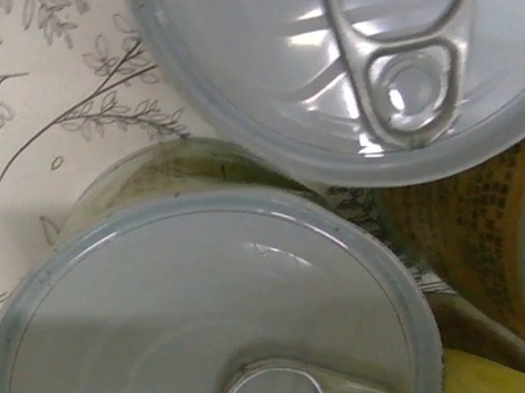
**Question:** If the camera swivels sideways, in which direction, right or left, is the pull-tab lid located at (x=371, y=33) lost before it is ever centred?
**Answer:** left

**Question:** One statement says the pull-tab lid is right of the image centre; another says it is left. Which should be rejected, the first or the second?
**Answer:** the second

